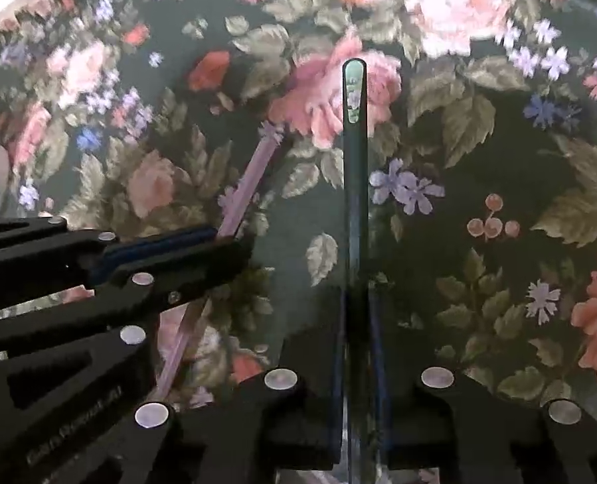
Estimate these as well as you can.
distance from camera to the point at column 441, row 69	6.4 inches.
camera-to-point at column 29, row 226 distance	5.5 inches.
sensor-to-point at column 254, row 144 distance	7.3 inches.
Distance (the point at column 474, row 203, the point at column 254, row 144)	4.0 inches.
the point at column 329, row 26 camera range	7.4 inches.
